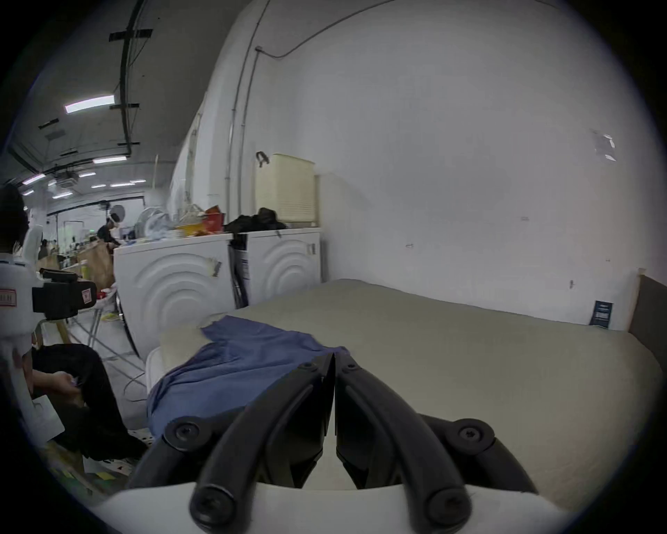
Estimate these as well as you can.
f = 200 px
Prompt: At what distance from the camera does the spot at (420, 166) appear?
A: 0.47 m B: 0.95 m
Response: B

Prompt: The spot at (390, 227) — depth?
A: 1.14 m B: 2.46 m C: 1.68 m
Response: A

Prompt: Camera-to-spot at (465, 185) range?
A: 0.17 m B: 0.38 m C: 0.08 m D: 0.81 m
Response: D

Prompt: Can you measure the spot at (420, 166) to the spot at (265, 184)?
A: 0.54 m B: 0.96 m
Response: B

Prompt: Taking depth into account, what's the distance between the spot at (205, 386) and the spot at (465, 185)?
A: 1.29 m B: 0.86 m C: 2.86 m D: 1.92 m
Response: A

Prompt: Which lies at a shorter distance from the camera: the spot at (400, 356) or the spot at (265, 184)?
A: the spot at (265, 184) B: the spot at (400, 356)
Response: B

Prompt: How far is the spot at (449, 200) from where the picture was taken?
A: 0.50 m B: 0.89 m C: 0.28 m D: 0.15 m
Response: B

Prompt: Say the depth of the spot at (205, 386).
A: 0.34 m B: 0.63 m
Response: A

